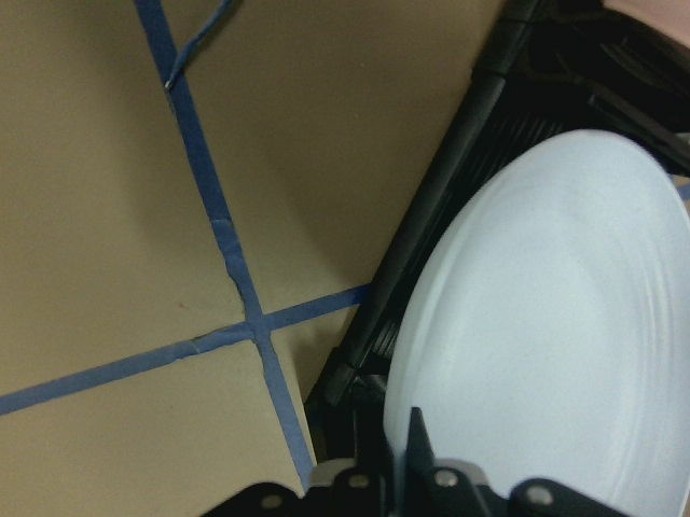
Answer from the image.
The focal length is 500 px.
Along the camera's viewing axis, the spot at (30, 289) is 22 cm out.
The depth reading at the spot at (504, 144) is 23 cm.
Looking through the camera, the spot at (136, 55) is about 20 cm away.
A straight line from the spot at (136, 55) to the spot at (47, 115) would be 4 cm long.
